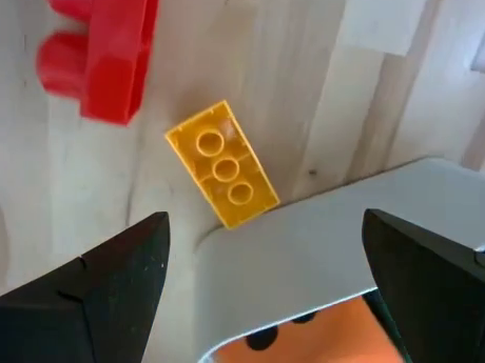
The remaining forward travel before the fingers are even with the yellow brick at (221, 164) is 6 cm.
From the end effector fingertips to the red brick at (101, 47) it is 9 cm.
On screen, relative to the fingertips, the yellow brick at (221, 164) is higher.
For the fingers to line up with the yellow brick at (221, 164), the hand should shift 2 cm left.
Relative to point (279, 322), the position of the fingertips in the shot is higher.
